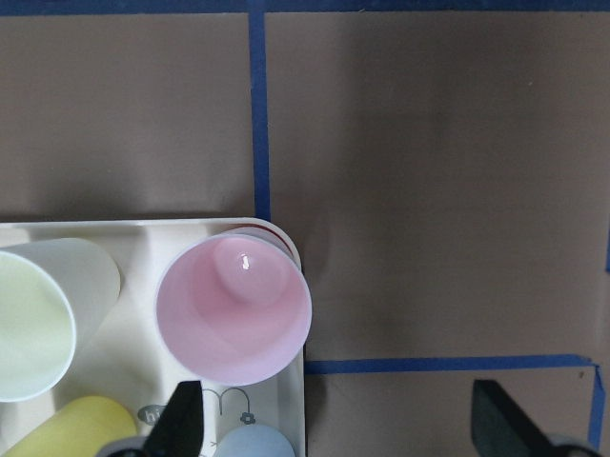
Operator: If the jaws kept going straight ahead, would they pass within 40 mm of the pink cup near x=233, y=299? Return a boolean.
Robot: False
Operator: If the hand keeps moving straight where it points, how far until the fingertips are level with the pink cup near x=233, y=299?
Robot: 13.7 cm
